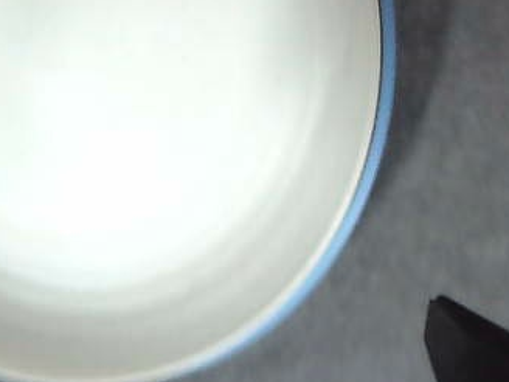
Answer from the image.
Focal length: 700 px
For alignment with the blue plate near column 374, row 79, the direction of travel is right.
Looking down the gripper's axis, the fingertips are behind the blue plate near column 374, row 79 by 2.8 inches.
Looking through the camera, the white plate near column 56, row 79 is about 9.3 inches away.
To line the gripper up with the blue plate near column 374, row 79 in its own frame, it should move 2.1 inches to the right and 1.0 inches up.
